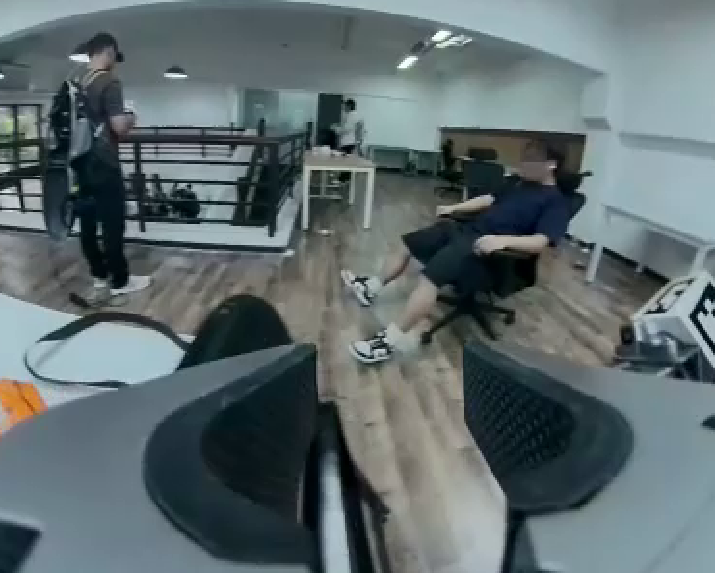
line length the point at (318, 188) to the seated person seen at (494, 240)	3.94 m
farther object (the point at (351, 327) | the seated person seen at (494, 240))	the point at (351, 327)
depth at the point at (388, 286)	2.20 m
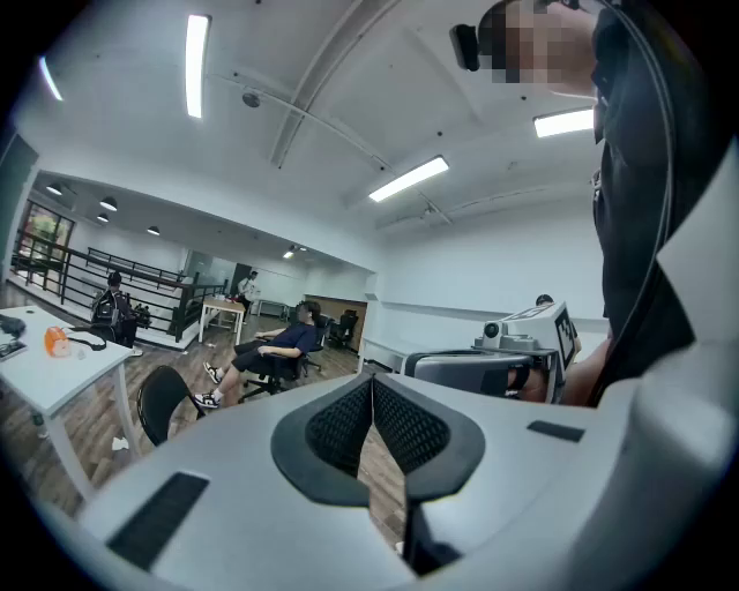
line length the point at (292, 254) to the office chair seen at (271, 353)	5.05 m
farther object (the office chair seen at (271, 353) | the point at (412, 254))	the point at (412, 254)
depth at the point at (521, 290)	1.91 m
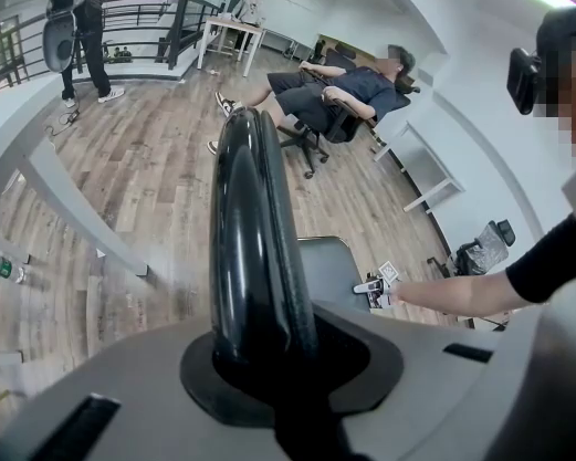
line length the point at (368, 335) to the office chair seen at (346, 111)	1.15 m
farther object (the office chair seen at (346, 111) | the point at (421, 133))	the point at (421, 133)
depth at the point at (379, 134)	2.84 m
